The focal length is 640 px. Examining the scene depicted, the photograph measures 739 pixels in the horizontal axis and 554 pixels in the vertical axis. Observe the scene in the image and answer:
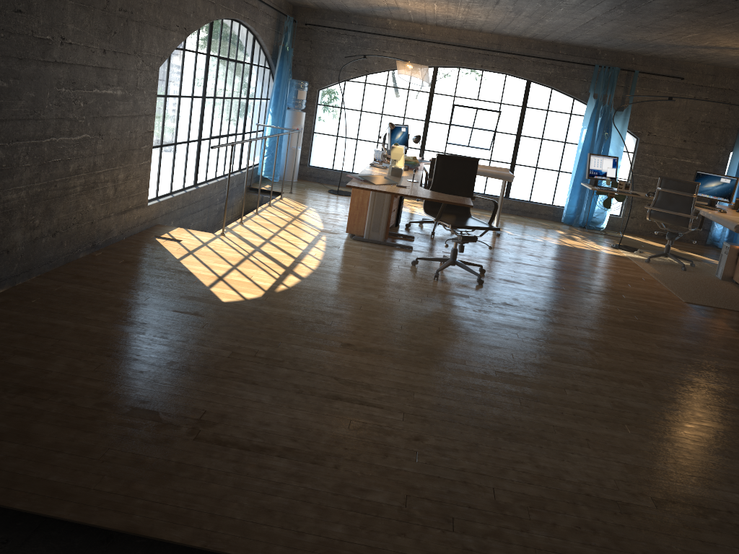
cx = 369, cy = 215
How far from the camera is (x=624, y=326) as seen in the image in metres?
4.83

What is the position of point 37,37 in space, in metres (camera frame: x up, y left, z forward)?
(1.01, 1.89, 3.62)

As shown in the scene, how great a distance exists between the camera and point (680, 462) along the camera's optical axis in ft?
9.54

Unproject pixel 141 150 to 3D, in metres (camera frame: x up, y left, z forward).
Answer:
(0.53, 1.85, 5.17)

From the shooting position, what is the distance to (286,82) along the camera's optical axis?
8.70m

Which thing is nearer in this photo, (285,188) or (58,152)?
(58,152)

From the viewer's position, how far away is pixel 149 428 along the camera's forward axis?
2.54m

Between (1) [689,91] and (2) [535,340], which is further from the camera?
(1) [689,91]

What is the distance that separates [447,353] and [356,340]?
540 millimetres

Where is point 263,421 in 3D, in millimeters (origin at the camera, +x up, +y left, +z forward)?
(-881, 454, 2718)

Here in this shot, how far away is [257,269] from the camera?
4853 millimetres

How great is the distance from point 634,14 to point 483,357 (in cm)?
390

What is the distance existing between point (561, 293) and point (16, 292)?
13.5ft

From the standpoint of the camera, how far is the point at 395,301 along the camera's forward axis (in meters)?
4.60

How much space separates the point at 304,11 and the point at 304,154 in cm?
209

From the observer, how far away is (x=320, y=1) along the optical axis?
835cm

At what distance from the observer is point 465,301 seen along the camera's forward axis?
485 centimetres

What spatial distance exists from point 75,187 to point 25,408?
208cm

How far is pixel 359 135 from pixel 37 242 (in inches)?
810

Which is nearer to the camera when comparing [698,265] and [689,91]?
[698,265]

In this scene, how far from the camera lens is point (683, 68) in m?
8.89

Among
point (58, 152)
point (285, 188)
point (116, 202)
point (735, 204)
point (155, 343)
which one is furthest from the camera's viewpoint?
point (285, 188)

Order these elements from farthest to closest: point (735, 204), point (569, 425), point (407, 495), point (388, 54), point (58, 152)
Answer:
point (388, 54) > point (735, 204) > point (58, 152) > point (569, 425) > point (407, 495)
